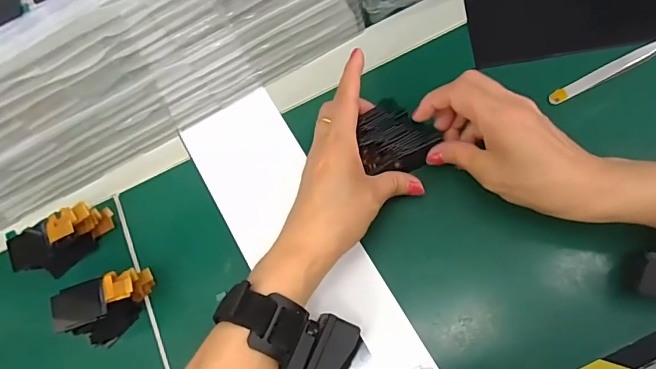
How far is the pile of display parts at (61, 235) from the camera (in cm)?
36.4
